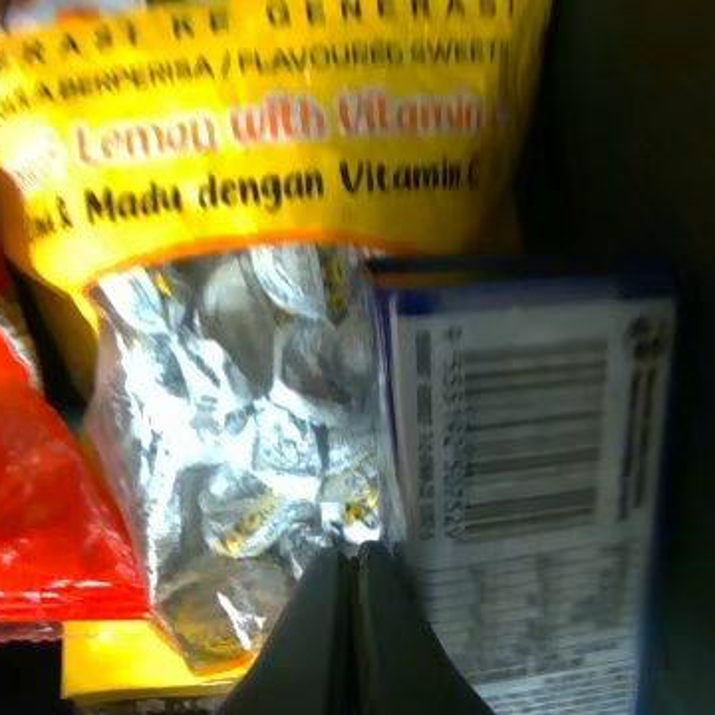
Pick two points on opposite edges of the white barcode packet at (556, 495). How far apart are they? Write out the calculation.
Physical size ≈ 3.4 cm
Edges: (392, 495), (656, 495)
Apparent size = 656 - 392 = 264 px
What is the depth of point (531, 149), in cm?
10.7
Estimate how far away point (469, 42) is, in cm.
9.2
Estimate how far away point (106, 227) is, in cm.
8.9
